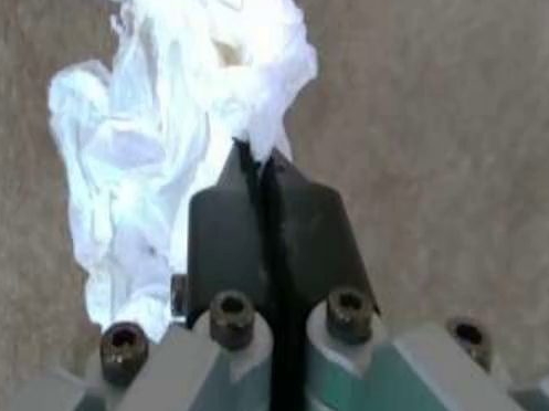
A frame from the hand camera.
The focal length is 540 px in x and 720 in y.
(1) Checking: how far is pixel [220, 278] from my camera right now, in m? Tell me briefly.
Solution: 0.103m or so.
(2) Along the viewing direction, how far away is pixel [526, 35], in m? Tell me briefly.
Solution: Roughly 0.224m.
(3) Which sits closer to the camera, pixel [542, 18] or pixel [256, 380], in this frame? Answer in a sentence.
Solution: Pixel [256, 380] sits closer.
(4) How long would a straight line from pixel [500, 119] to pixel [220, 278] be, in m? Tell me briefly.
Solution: Close to 0.171m.
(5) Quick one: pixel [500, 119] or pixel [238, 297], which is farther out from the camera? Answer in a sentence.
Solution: The farther one is pixel [500, 119].
